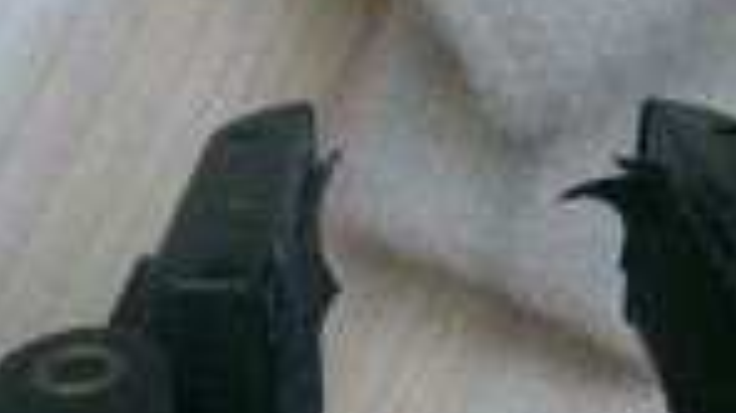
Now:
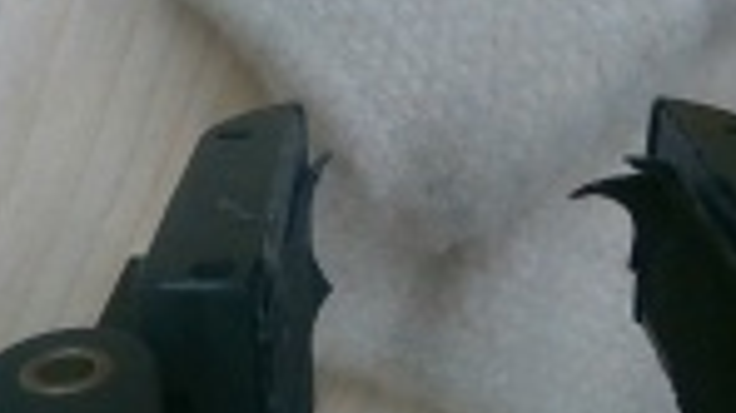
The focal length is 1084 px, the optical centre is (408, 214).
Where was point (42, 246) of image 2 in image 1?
[141, 137]
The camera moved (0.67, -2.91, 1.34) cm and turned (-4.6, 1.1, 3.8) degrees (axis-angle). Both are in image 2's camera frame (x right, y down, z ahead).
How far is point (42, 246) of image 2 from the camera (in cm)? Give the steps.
Match in image 1: (141, 137)
Lens distortion: small
Without the rotation = (141, 137) rotated by (4.6, -1.1, -3.8) degrees = (109, 67)
Parallax in y = 67 − 246 = -179 px
Pixels from centre = 67 − 214 = -147 px
Depth = (focal length × move down − pixels from centre × move ahead) / parallax = (1084 × (-2.91) − (-147) × 1.34) / (-179) = (-3154.44 − (-196.98)) / (-179) = -2957.46 / (-179) = 16.5 cm
